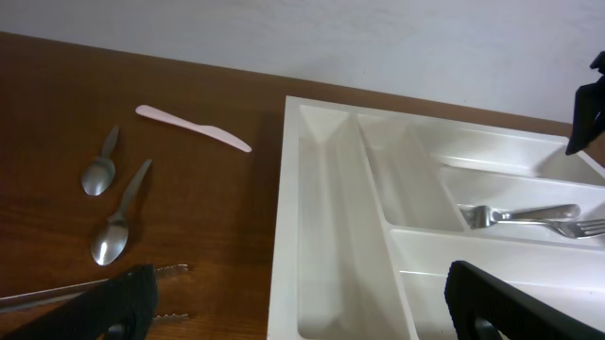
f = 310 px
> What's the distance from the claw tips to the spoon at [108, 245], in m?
About 0.224 meters.
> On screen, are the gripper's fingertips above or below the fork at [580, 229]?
Below.
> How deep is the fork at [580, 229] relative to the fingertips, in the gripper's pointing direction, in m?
About 0.238 meters.
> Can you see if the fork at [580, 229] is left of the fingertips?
No.
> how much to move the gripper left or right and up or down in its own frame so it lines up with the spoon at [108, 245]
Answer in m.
Left by 0.160 meters, down by 0.093 meters.
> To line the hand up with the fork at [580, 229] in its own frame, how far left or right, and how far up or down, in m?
Right by 0.346 meters, down by 0.161 meters.
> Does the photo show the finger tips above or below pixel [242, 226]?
Below.
